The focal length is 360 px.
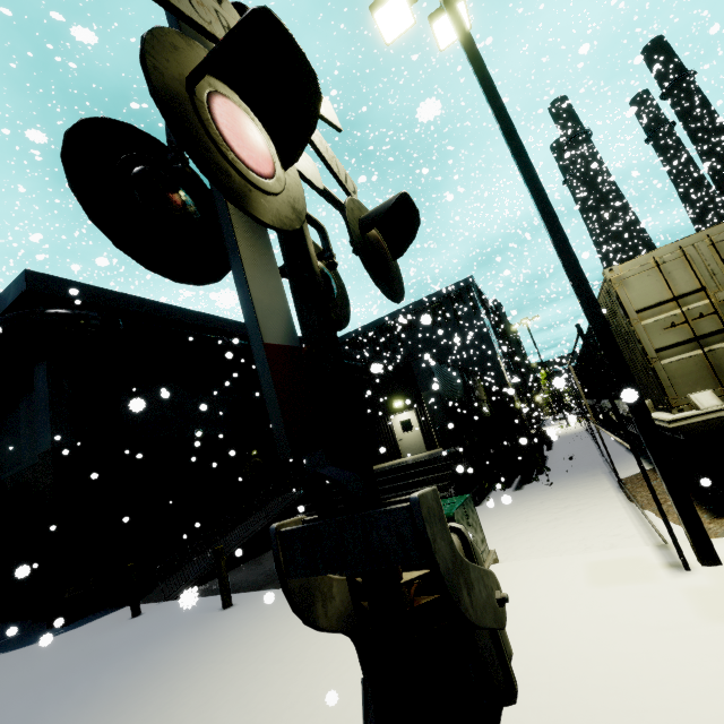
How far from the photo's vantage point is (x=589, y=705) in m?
2.66

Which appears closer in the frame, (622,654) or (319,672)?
(622,654)

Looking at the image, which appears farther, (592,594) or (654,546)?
(654,546)

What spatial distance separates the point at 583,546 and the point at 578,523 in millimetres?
1328

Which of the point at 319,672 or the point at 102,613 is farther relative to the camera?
the point at 102,613

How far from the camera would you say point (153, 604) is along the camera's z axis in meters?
9.45

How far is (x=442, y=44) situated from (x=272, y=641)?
11.3 m

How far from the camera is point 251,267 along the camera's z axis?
5.04ft

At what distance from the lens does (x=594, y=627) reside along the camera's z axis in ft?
11.5

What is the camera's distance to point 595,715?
2562 mm

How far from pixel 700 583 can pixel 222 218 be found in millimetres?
5496

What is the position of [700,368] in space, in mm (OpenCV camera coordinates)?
(5356, 98, 5723)

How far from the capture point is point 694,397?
5.59 metres

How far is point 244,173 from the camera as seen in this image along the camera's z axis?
131cm

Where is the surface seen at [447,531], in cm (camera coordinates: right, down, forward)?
(34, 68, 145)

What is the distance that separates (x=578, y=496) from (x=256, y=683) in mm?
8048

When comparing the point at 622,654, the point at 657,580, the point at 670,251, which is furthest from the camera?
the point at 670,251

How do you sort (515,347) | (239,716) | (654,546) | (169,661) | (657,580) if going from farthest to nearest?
1. (515,347)
2. (169,661)
3. (654,546)
4. (657,580)
5. (239,716)

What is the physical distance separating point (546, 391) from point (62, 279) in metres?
69.3

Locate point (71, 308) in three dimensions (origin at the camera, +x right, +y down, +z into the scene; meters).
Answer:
(-10.30, -1.91, 12.85)

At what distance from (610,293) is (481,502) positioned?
7.17 metres

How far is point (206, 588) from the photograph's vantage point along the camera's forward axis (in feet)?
32.1

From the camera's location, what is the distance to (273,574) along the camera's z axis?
9.33 metres
